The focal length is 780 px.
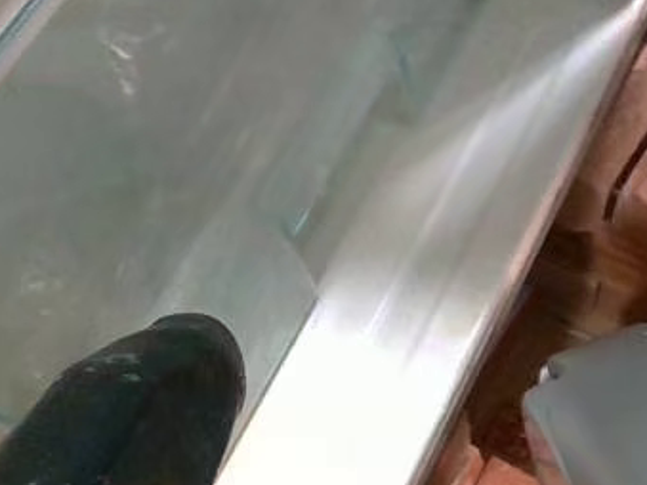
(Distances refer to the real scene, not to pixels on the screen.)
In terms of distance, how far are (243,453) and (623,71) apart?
0.291 metres

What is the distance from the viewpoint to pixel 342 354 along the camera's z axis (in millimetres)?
368

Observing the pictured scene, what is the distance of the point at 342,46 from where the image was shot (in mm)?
345

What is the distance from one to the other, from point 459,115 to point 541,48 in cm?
6.0

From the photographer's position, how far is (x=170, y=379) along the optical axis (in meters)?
0.079

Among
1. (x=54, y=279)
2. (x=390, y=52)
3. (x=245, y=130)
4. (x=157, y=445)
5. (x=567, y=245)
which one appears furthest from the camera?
(x=567, y=245)

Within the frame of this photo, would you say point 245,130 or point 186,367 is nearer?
point 186,367

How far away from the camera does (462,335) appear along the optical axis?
362 millimetres

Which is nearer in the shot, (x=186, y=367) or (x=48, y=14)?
(x=186, y=367)

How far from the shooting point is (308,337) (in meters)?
0.375

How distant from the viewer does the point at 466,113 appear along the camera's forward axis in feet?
1.357

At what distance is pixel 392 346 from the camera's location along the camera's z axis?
0.365 metres

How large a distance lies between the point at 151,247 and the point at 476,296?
160 mm

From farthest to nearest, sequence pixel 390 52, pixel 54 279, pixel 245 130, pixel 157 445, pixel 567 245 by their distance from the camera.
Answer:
1. pixel 567 245
2. pixel 390 52
3. pixel 245 130
4. pixel 54 279
5. pixel 157 445

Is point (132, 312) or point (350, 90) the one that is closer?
point (132, 312)

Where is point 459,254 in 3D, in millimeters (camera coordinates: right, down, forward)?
(68, 6, 381)

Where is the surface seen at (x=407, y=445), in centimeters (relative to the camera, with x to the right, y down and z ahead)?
(3.8, 9.2, 34.2)

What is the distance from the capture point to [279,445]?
35.1 cm

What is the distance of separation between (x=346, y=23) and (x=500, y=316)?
15.3 cm

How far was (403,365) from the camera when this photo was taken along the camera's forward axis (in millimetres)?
360

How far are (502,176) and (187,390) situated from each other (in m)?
0.333

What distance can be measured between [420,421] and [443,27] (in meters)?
0.210

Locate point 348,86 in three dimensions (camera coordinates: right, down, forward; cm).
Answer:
(1.2, -7.0, 36.1)
